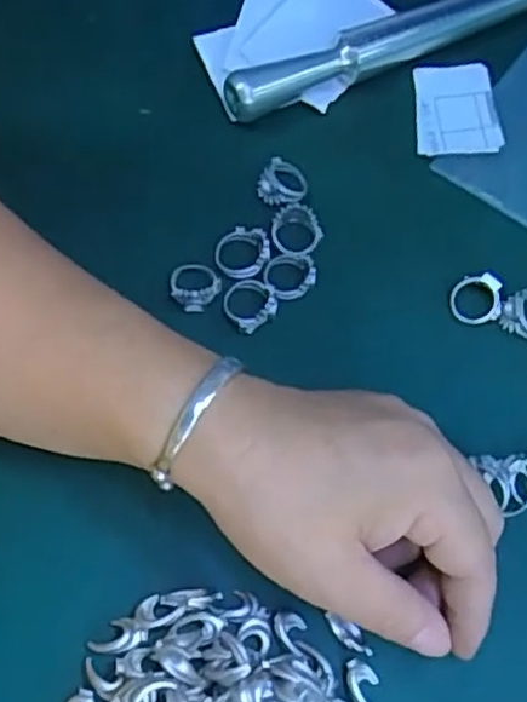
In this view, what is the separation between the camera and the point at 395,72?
376mm

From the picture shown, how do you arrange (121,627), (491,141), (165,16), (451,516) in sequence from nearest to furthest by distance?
(451,516)
(121,627)
(491,141)
(165,16)

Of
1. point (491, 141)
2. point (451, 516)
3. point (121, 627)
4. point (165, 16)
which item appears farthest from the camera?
point (165, 16)

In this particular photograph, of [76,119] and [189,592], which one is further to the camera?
[76,119]

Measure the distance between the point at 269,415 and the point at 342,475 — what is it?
0.095 feet

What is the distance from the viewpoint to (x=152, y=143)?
1.198 feet

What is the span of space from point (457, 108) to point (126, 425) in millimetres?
233

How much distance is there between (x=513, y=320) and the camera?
32.3 centimetres

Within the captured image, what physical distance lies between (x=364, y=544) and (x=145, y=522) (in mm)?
86

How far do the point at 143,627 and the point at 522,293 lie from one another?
0.21m

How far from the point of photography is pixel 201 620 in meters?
0.26

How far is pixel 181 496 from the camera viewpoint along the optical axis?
27.4 centimetres

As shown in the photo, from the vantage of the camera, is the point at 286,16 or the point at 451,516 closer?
the point at 451,516

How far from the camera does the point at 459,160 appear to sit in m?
0.36

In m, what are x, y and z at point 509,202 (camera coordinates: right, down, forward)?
(0.109, -0.065, 0.345)

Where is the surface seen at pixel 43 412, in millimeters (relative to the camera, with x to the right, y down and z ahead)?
(-76, 21, 252)

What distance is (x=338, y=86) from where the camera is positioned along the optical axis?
36.9 centimetres

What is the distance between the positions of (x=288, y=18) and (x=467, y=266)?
0.496 feet

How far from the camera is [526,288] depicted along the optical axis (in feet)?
1.07

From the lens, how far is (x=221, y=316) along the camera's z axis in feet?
1.05

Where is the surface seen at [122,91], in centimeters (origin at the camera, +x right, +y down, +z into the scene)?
(-6.9, -12.7, 37.5)
